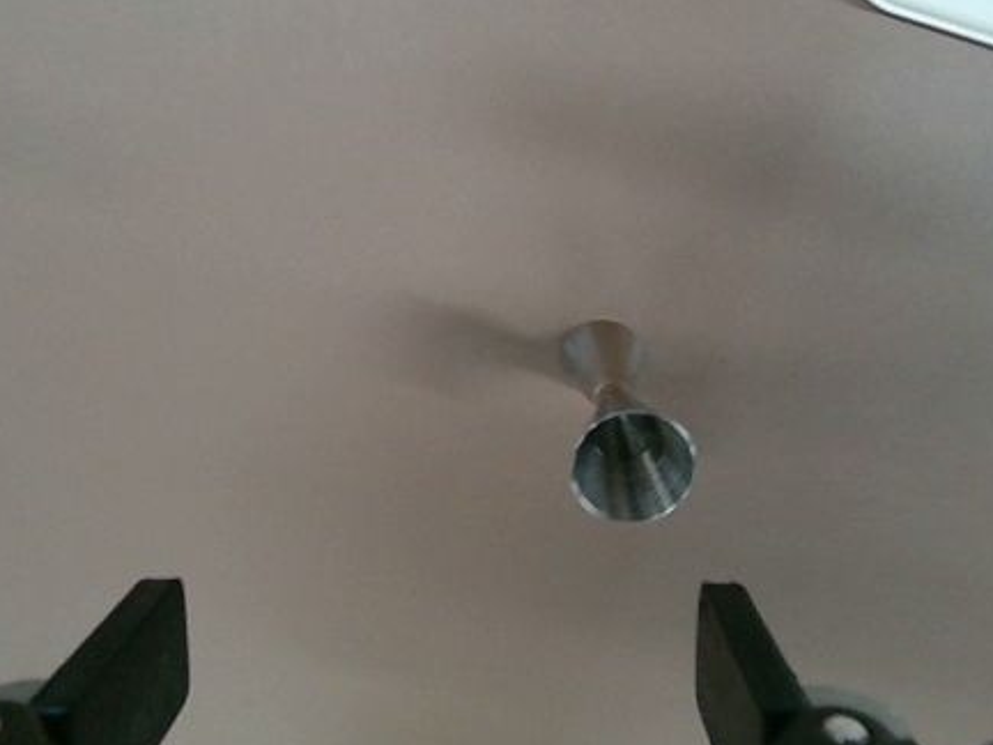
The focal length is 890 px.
### How far must the fingertips go to be at the jigger? Measure in centimeters. Answer in a sentence. If it isn't there, say "not visible".
The straight-line distance between the gripper tips and the jigger is 21.9 centimetres.

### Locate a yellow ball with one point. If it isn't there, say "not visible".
not visible

